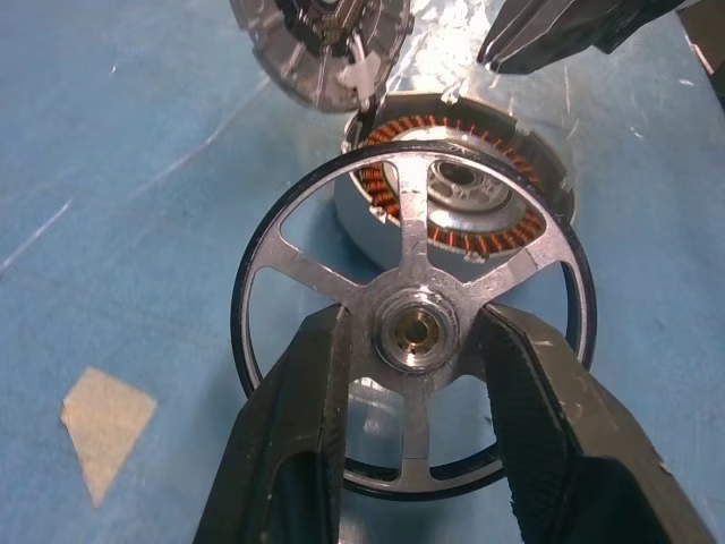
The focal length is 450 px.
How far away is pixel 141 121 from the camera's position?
200 mm

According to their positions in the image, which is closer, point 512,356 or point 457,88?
point 512,356

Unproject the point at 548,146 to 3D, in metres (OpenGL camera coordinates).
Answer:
(0.078, 0.054, -0.186)

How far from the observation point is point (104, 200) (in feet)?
0.57

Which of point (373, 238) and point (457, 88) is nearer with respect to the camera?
point (373, 238)

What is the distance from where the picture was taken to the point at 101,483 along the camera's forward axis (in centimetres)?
12.2

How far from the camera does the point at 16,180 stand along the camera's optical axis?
171 millimetres

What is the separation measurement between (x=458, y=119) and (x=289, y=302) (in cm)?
11.0

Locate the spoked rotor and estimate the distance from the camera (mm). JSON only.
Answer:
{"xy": [412, 330], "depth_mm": 93}

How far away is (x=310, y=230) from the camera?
18.3cm

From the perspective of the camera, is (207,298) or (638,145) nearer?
(207,298)

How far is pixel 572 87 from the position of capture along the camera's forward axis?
0.31 m

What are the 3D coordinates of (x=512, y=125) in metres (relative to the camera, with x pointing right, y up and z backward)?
(0.065, 0.066, -0.194)

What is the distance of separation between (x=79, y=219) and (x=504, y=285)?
154 mm

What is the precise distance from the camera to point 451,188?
6.50 inches

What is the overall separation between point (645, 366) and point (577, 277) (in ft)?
0.38

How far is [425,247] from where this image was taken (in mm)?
96

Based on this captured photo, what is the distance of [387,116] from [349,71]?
2.8cm
